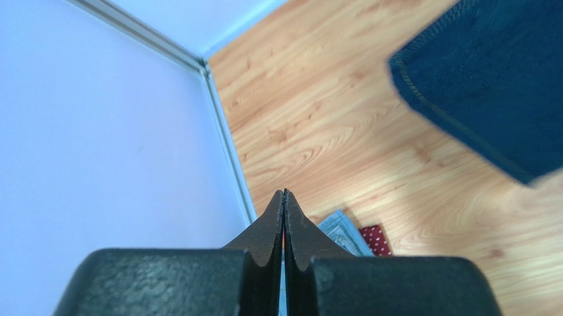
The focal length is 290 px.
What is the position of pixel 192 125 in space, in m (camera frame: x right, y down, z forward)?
(-0.197, -0.075, 0.603)

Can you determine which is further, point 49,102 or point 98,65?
point 98,65

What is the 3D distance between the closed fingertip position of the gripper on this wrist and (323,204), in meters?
0.38

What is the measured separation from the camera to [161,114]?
53.9 centimetres

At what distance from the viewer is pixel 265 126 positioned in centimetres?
59.2

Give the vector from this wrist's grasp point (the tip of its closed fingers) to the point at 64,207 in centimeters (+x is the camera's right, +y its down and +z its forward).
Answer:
(-25.6, 3.5, 17.9)

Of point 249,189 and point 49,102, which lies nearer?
point 49,102

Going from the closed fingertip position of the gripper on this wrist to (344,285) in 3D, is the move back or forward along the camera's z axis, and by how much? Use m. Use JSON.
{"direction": "back", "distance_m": 0.118}

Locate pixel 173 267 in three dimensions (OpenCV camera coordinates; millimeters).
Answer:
(-13, 12, 33)

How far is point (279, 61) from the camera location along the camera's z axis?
23.57 inches

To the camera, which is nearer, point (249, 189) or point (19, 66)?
point (19, 66)

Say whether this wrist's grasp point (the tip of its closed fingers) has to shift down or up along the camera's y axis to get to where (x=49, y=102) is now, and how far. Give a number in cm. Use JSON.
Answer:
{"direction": "up", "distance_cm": 9.5}

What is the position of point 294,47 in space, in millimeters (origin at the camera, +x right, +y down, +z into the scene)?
(19, -234, 587)

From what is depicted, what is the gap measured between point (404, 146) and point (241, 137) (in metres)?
0.33

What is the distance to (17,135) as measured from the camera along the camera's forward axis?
318 millimetres

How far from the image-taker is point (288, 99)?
577 millimetres

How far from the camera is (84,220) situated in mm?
340

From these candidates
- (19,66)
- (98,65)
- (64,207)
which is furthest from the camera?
(98,65)

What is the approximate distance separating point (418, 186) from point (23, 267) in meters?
0.50

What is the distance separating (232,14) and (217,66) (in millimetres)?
118

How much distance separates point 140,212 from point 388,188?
15.16 inches

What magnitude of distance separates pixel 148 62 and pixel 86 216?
1.149 ft

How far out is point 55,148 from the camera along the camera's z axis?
1.137 ft

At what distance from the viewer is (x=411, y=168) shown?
45.9 cm

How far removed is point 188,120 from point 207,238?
0.25 m

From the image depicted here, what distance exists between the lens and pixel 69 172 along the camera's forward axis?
0.35 metres

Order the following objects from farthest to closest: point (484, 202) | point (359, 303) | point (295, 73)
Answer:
point (295, 73)
point (484, 202)
point (359, 303)
